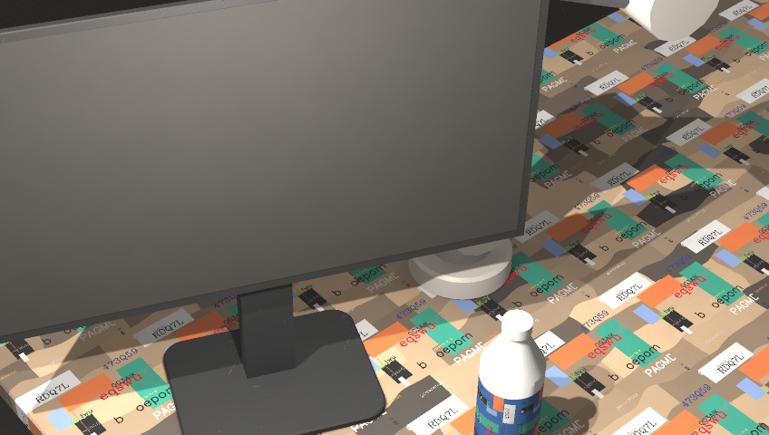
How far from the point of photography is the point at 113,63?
1.157 metres

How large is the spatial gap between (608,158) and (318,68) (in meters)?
0.674

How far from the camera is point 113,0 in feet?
10.862

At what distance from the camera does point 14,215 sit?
1227 millimetres

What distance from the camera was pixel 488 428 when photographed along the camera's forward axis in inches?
53.69

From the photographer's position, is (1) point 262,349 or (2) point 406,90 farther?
(1) point 262,349

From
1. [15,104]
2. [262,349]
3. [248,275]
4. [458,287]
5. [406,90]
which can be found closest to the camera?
[15,104]

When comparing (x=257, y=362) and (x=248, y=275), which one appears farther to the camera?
(x=257, y=362)

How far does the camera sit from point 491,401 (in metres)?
1.337

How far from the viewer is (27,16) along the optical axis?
3251mm

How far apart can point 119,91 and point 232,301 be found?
46.0 cm

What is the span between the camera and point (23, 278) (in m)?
1.278

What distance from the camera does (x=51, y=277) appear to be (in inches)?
50.69

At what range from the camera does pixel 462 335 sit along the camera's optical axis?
1545 millimetres

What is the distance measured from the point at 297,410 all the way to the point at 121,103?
0.425 m

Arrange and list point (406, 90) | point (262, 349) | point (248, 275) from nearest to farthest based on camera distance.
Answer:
point (406, 90) → point (248, 275) → point (262, 349)

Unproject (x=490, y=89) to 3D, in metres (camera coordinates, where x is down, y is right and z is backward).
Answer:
(-0.124, 0.102, -1.305)

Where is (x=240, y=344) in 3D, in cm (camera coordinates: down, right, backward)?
(13.9, -15.7, -147.6)

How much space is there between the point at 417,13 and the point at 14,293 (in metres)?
0.466

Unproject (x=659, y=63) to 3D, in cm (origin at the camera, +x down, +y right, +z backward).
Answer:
(-22.4, 40.1, -196.3)

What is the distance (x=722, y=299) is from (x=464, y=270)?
309 mm

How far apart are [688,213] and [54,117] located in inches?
34.11
